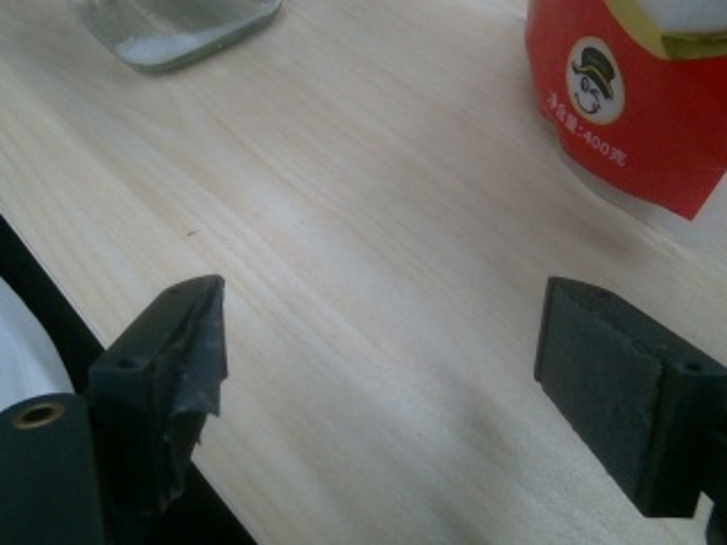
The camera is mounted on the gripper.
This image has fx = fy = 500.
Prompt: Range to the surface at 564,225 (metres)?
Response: 0.154

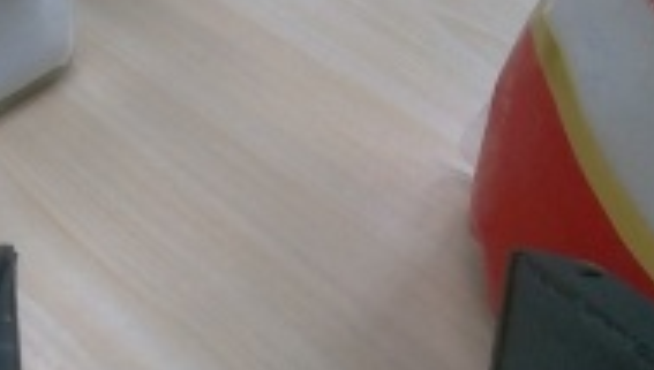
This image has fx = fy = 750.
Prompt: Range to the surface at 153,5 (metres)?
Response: 0.271

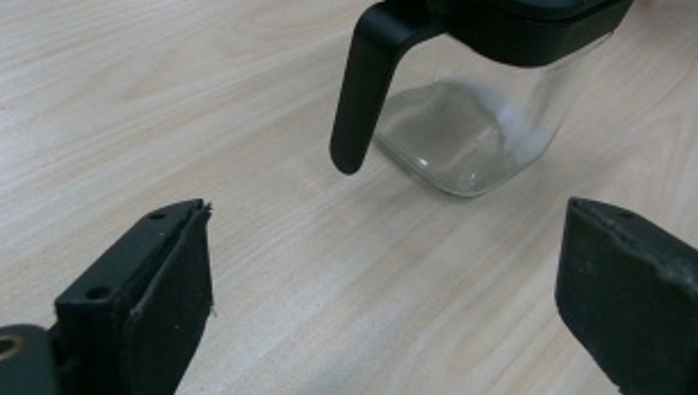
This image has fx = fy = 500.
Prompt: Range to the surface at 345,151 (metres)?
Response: 0.174

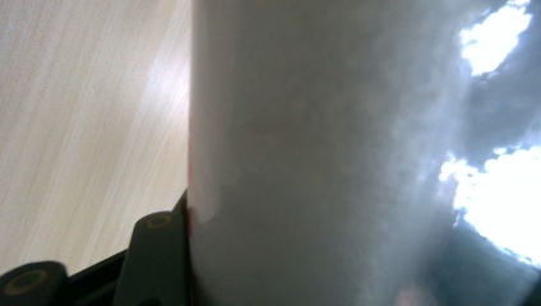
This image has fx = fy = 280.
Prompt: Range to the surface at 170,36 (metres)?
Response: 0.233

